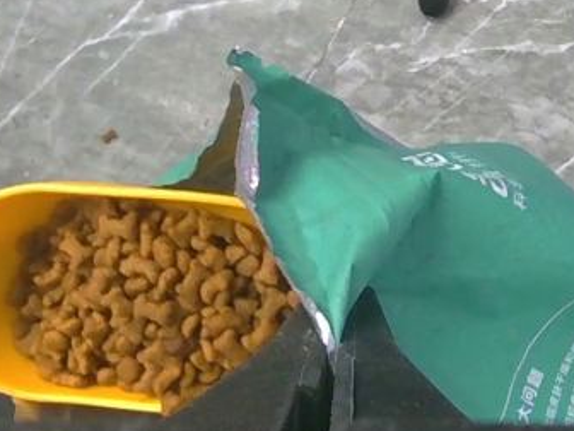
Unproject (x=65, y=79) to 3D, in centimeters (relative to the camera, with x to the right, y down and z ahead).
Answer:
(-15.6, -9.7, 54.7)

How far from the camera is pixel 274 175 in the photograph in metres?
0.15

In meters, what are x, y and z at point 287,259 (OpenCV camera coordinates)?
(0.000, 0.007, 0.124)

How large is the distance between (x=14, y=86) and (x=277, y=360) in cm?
50.8

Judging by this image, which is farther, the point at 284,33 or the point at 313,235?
the point at 284,33

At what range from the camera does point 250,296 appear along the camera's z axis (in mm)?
197

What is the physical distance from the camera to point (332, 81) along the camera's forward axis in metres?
0.49

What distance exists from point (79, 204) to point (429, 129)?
0.993 ft

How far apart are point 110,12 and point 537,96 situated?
30.7cm

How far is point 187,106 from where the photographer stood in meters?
0.52

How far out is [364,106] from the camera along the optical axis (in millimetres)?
483

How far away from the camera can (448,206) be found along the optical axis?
16.4 cm

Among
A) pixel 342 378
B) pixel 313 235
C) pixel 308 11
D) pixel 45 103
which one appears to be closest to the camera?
pixel 342 378

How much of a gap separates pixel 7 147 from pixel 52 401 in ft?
1.26

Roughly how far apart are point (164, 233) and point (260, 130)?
6.0cm

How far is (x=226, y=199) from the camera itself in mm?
192

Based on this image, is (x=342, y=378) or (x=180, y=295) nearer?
(x=342, y=378)

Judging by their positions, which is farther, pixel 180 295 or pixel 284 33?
pixel 284 33

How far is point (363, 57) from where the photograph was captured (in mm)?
489

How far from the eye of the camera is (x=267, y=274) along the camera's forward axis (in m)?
0.19

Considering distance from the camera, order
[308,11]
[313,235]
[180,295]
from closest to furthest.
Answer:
[313,235], [180,295], [308,11]

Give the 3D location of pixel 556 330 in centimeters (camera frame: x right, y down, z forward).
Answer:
(6.8, 2.9, 18.2)
